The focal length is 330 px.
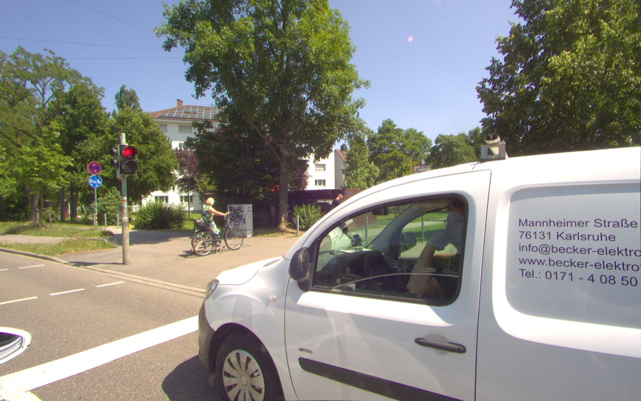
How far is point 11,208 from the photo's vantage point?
1317 inches

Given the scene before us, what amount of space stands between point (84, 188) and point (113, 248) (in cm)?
2298

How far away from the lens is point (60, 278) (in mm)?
7117

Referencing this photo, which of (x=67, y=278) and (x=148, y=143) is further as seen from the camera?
(x=148, y=143)

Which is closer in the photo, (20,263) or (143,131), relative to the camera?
(20,263)

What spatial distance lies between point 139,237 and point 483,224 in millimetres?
15769

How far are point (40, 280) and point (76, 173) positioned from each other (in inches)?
1295

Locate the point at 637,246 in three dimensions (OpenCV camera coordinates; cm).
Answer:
(124, 15, 128)

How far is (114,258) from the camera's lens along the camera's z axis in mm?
9601

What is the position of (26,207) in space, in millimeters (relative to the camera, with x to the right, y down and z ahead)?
(-31108, 41, 34597)

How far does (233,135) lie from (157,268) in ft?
34.8

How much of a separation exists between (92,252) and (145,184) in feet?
66.1

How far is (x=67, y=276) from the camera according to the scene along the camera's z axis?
7414mm

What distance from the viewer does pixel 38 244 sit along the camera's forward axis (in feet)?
41.4

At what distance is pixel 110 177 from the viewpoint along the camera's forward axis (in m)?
27.5

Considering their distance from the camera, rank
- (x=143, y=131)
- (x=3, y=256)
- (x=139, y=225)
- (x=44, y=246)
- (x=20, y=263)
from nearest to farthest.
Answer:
(x=20, y=263) → (x=3, y=256) → (x=44, y=246) → (x=139, y=225) → (x=143, y=131)

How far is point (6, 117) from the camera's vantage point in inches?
996

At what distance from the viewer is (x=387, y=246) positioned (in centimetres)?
337

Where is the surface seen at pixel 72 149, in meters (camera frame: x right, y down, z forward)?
(-25.69, -5.67, 33.96)

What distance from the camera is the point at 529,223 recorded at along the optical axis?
148 cm

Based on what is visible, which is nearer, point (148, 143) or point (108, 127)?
point (148, 143)

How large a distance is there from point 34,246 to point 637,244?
1603 cm

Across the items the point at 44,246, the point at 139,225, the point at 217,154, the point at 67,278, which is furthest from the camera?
the point at 139,225
